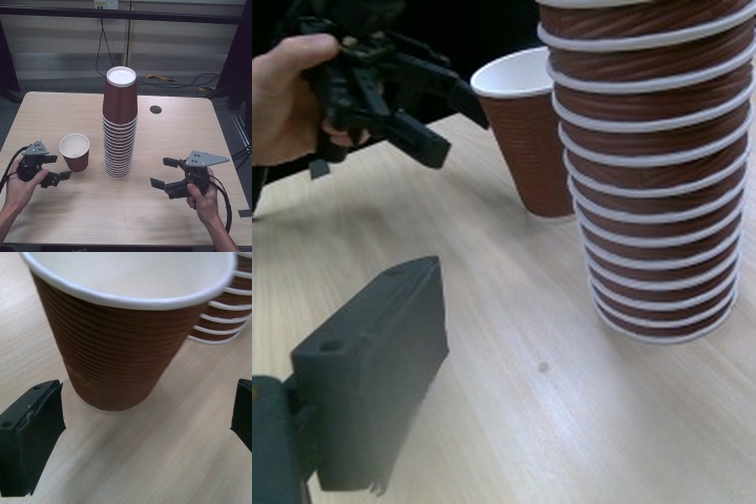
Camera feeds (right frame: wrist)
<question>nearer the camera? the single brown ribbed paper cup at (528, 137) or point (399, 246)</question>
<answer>The single brown ribbed paper cup at (528, 137)</answer>
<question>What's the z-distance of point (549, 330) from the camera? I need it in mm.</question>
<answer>Around 269 millimeters</answer>
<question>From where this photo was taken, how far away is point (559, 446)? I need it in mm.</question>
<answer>Around 212 millimeters</answer>
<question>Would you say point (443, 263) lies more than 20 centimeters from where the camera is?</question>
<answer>Yep</answer>
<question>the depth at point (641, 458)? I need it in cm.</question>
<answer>Around 19.5 centimeters</answer>
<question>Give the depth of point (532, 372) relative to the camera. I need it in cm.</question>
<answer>Around 24.8 centimeters</answer>
